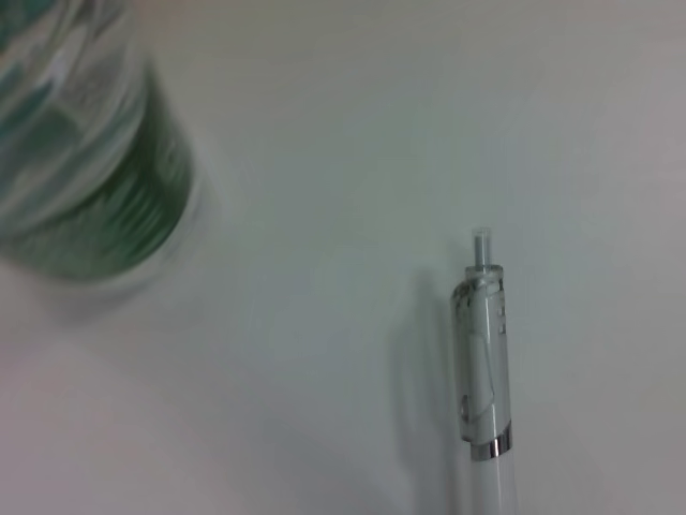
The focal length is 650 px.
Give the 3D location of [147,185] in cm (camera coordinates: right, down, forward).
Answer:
(-4.3, -1.7, 15.1)

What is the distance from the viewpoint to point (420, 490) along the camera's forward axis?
20.1 cm

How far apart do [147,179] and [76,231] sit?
0.77 inches

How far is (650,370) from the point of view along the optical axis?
0.693 feet

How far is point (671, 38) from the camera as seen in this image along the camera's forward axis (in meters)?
0.234

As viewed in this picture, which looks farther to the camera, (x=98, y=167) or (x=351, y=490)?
(x=351, y=490)

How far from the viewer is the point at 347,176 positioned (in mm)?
220

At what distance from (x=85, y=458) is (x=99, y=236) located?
0.086 metres

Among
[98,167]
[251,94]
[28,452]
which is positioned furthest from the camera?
[251,94]

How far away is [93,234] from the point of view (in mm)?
147

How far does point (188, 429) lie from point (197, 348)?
0.082ft

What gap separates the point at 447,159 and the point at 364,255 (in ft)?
0.144

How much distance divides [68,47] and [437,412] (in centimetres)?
14.8

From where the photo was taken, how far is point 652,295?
0.708ft

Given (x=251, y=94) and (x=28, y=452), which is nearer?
(x=28, y=452)

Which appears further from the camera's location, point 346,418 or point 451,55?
point 451,55

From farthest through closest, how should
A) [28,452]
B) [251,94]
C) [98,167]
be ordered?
[251,94] → [28,452] → [98,167]

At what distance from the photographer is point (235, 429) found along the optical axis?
0.667 ft

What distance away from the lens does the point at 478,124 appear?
22.5 centimetres

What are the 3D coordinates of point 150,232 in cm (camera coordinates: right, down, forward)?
(-4.7, -0.7, 16.8)

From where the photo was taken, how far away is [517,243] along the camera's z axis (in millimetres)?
218

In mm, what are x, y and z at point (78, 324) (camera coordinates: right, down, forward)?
(-81, 20, 208)

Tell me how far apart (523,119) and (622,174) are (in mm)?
38
